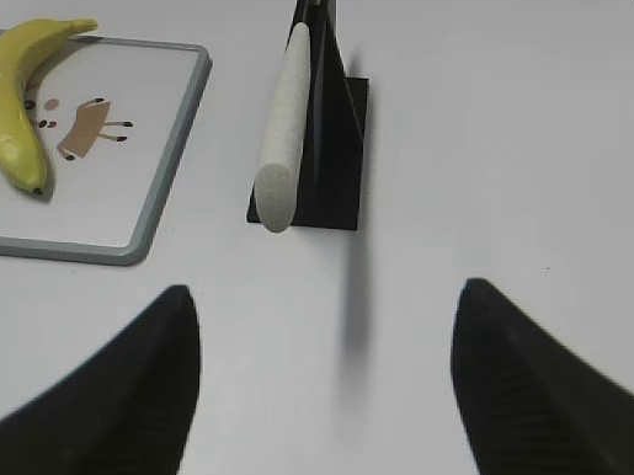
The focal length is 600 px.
Can you see whether the spot at column 67, row 9 or the spot at column 441, row 351 is farther from the camera? Use a full sentence.
Answer:
Of the pair the spot at column 67, row 9 and the spot at column 441, row 351, the one farther out is the spot at column 67, row 9.
Of the spot at column 623, row 243 and the spot at column 440, row 17, which lies nearer to the camera? Use a full sentence.
Answer:
The nearer to the camera, of the spot at column 623, row 243 and the spot at column 440, row 17, is the spot at column 623, row 243.
Which is the far one, the spot at column 473, row 443 or the spot at column 611, row 37? Use a full sentence.
Answer:
Comparing the spot at column 473, row 443 with the spot at column 611, row 37, the object at greater depth is the spot at column 611, row 37.
How much is the distance from the spot at column 623, row 243 to the spot at column 611, row 37? No need to be exact. Use a full sentence.
Answer:
The actual distance between the spot at column 623, row 243 and the spot at column 611, row 37 is close to 23 cm.
What's the depth to the spot at column 201, row 407? No need to be exact. Use a full sentence.
Answer:
The spot at column 201, row 407 appears at a camera distance of 35 cm.
